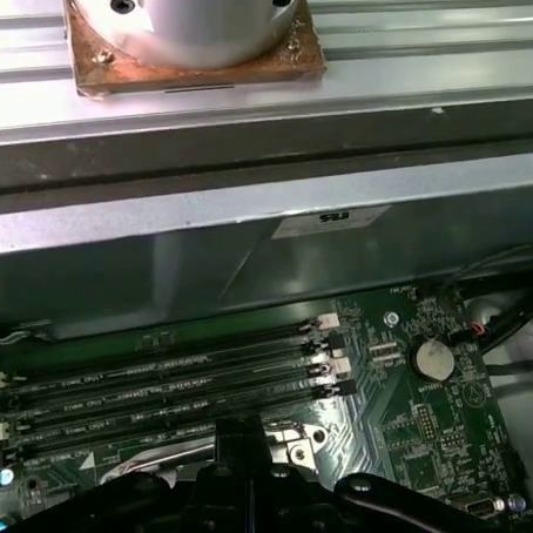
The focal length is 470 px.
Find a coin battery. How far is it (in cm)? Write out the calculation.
Pixel: (431, 359)
Endpoints: (417, 344), (448, 376)
Apparent span = √((448 − 417)² + (376 − 344)²) = 45 px
True span ≈ 2.1 cm
Depth = focal length × true span ÷ apparent span = 470 × 2.1 ÷ 45 = 21.9 cm
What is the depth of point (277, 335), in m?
0.224
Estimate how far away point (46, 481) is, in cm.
19.3
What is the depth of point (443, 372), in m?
0.226
